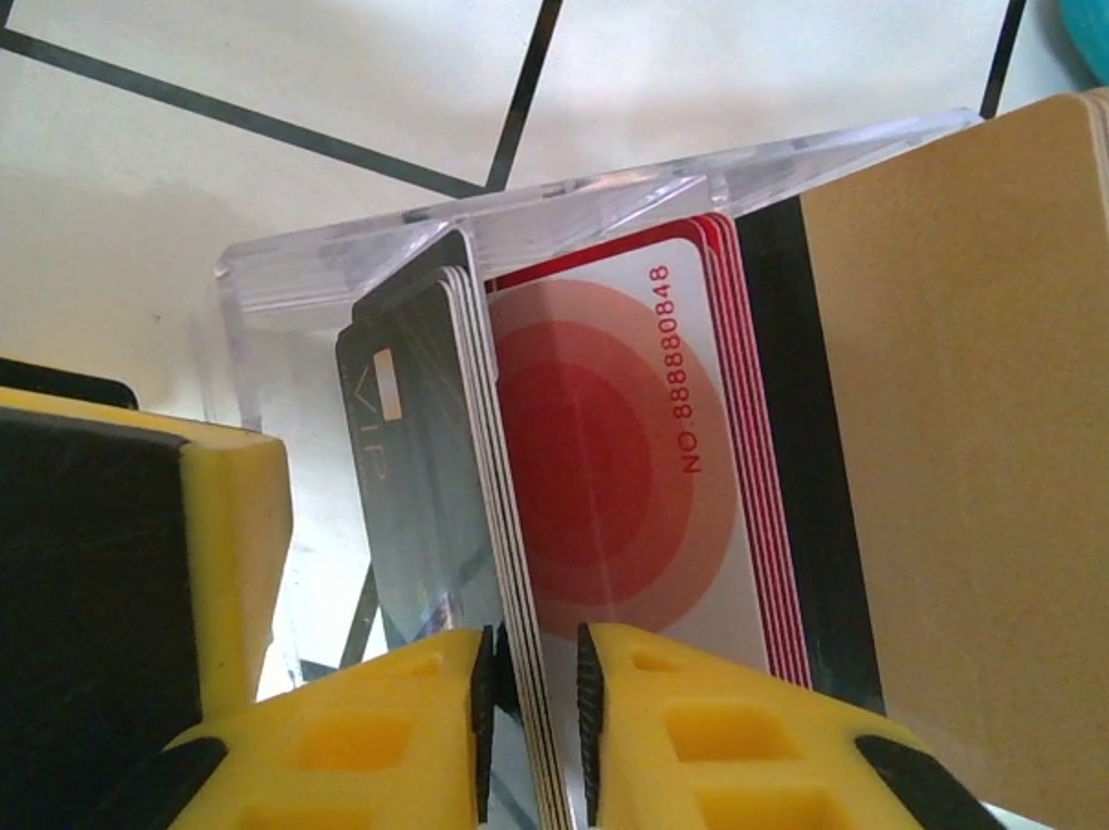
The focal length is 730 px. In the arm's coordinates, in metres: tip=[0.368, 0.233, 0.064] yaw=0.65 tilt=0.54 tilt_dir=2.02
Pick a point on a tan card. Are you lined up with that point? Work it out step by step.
Tan card: at (963, 411)
Going straight down, the gripper lands at: (537, 665)
Gap right in the picture ≈ 0.053 m
Gap up in the picture ≈ 0.032 m
Picture right, in the arm's axes = (cos(yaw), sin(yaw)) = (cos(0.65), sin(0.65)) = (0.796, 0.605)
Picture up, in the arm's axes = (-sin(yaw), cos(yaw)) = (-0.605, 0.796)
Move = gap right × picture right + gap up × picture up = 0.053 × (0.796, 0.605) + 0.032 × (-0.605, 0.796) = (0.023, 0.058) m
New position = tip + move = (0.368, 0.233) + (0.023, 0.058) = (0.391, 0.291) m
Length of the move = √(0.023² + 0.058²) = 0.062 m
Lined up (within 0.02 m)? 0.062 ≥ 0.02, so no
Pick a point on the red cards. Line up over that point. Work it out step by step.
Red cards: at (624, 482)
Going straight down, the gripper lands at: (537, 665)
Gap right in the picture ≈ 0.013 m
Gap up in the picture ≈ 0.023 m
Picture right, in the arm's axes = (cos(yaw), sin(yaw)) = (cos(0.65), sin(0.65)) = (0.796, 0.605)
Picture up, in the arm's axes = (-sin(yaw), cos(yaw)) = (-0.605, 0.796)
Move = gap right × picture right + gap up × picture up = 0.013 × (0.796, 0.605) + 0.023 × (-0.605, 0.796) = (-0.004, 0.026) m
New position = tip + move = (0.368, 0.233) + (-0.004, 0.026) = (0.364, 0.259) m
Length of the move = √((-0.004)² + 0.026²) = 0.026 m
Lined up to begin with (within 0.02 m)? 0.026 ≥ 0.02, so no
